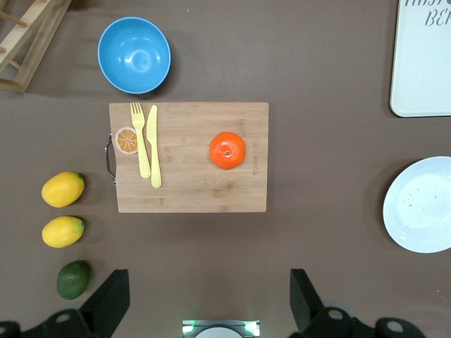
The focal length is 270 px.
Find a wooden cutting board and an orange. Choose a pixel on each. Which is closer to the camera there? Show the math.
Wooden cutting board: pixel (196, 186), depth ≈ 59.7 cm
Orange: pixel (227, 146), depth ≈ 52.3 cm
Depths: 52.3 < 59.7
Answer: orange
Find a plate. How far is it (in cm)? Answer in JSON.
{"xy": [417, 203], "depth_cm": 62.4}
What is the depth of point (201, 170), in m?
0.589
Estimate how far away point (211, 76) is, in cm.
56.4
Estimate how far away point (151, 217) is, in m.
0.624
